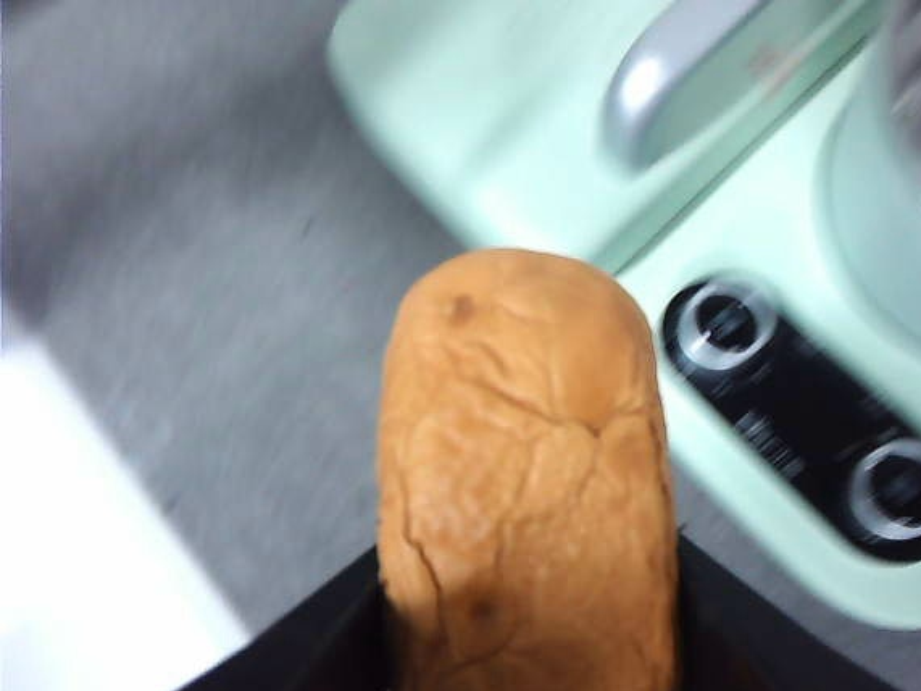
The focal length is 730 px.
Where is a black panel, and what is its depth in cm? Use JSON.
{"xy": [815, 423], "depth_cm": 28.0}
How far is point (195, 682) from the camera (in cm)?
7.9
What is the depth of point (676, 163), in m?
0.280
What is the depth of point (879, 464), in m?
0.257
